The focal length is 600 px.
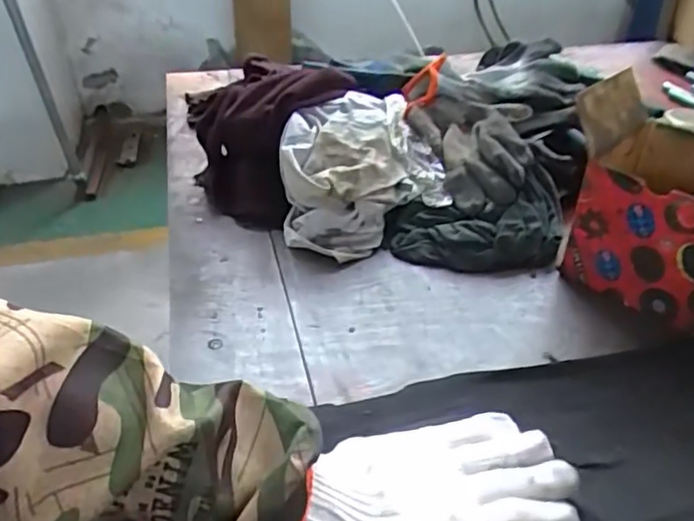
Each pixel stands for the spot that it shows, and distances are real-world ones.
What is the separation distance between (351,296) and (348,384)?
10.7cm

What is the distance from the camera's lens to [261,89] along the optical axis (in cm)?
70.3

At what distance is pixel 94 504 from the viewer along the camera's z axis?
0.891ft

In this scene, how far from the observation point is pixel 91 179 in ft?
5.998

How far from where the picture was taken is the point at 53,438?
26.6cm

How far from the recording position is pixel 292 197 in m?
0.633

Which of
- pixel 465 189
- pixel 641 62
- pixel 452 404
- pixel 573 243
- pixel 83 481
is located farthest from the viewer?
pixel 641 62

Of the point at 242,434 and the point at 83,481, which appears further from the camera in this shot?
the point at 242,434

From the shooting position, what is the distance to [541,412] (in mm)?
442

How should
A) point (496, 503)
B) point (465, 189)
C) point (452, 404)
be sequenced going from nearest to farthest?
point (496, 503), point (452, 404), point (465, 189)

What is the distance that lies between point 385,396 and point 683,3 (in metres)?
1.155

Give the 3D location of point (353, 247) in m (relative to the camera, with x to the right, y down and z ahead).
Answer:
(0.007, -0.013, 0.613)

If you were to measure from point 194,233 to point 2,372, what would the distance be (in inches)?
15.45

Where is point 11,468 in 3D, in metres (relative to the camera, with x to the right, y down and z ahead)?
(-0.139, 0.086, 0.250)

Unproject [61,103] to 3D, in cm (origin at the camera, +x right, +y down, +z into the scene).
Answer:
(-87.4, -48.2, 184.8)

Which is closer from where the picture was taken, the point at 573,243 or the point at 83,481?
the point at 83,481

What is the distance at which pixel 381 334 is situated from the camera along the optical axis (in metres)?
0.516

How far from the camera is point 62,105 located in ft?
6.104

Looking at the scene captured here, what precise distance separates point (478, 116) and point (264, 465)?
52.1cm

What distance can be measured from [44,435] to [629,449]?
1.220ft

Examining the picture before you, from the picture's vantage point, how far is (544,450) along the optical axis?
15.58 inches

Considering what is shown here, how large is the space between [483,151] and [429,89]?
0.426 feet

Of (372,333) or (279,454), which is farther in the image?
(372,333)
